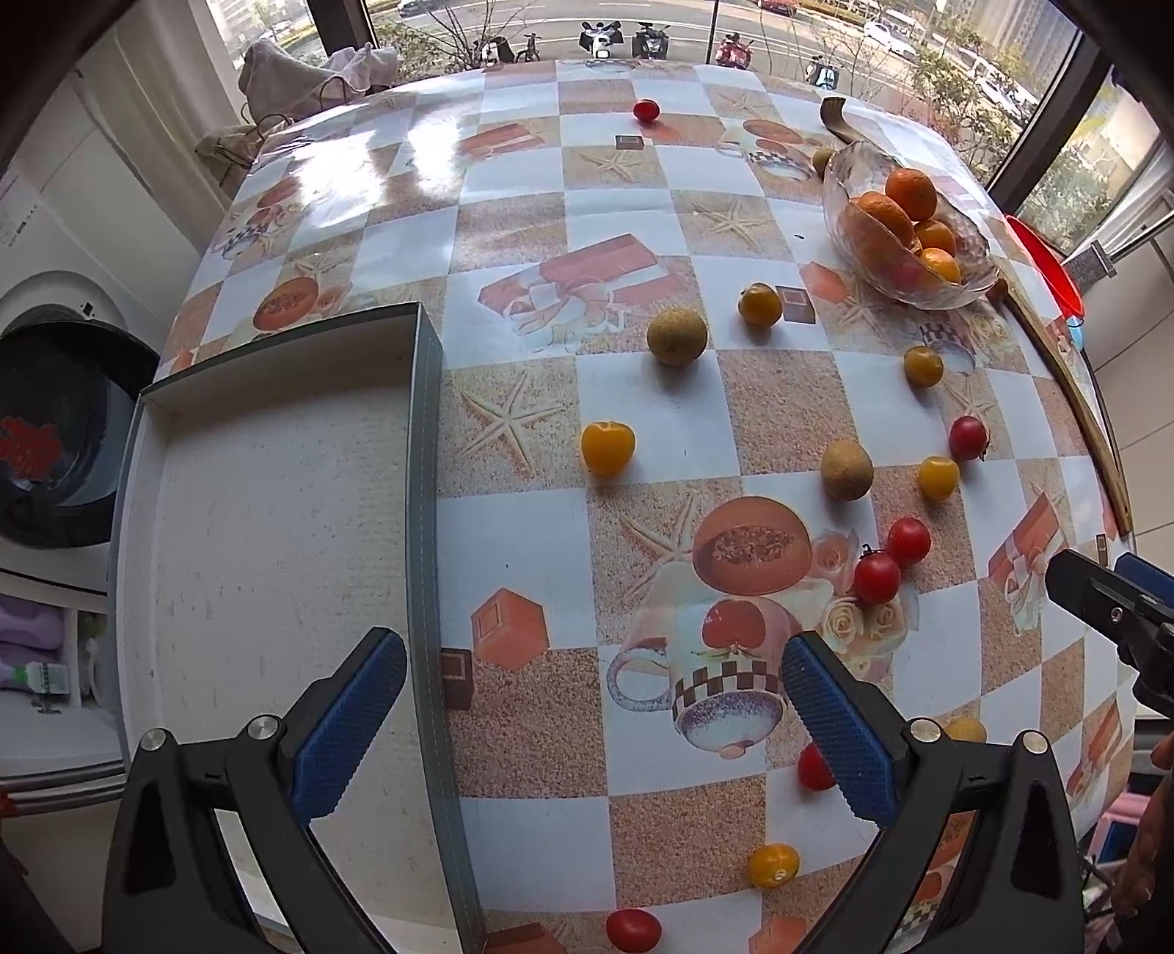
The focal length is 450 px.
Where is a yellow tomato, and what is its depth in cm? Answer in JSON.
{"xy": [609, 442], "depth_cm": 17.3}
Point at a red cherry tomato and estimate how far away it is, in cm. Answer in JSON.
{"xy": [907, 541], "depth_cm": 16.1}
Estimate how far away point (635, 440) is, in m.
0.178
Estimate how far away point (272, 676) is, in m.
0.159
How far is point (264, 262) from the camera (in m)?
0.231
